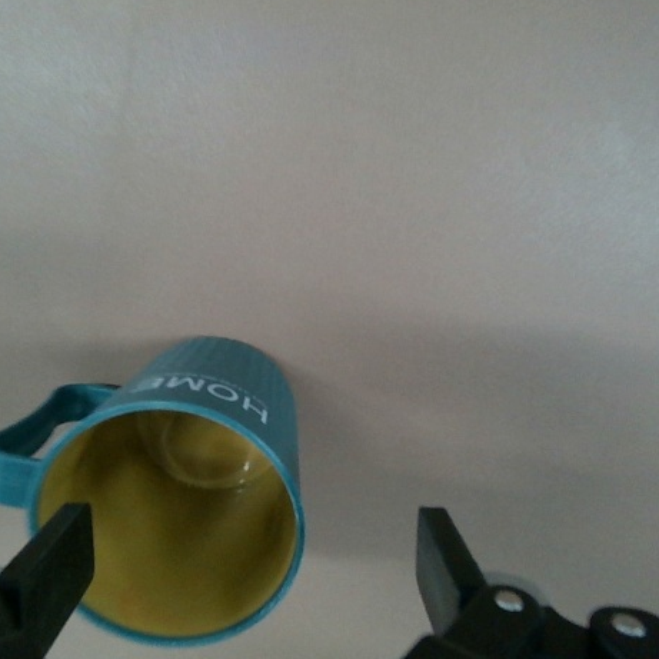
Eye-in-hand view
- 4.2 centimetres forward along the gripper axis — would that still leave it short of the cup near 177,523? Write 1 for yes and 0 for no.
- 1
